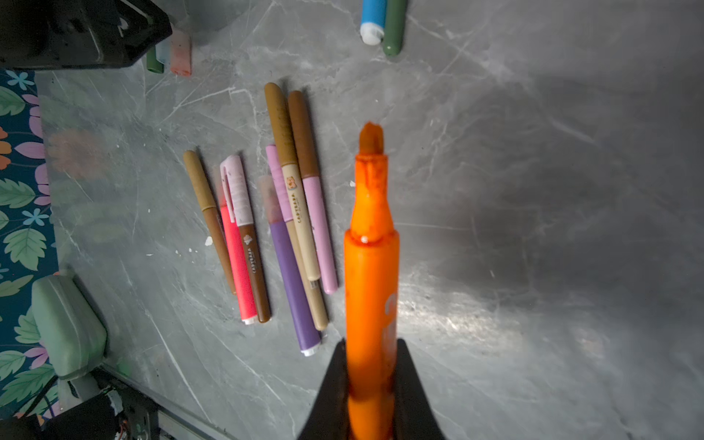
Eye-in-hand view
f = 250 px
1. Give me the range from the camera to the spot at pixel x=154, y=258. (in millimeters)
Roughly 303mm
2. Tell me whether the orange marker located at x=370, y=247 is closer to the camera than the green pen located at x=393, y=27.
Yes
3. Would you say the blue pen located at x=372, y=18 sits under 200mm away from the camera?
Yes
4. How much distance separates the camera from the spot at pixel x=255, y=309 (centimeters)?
Roughly 21.5cm
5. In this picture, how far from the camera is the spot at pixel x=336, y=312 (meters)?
Roughly 0.186m
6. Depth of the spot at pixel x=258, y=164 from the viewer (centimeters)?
Roughly 21.3cm
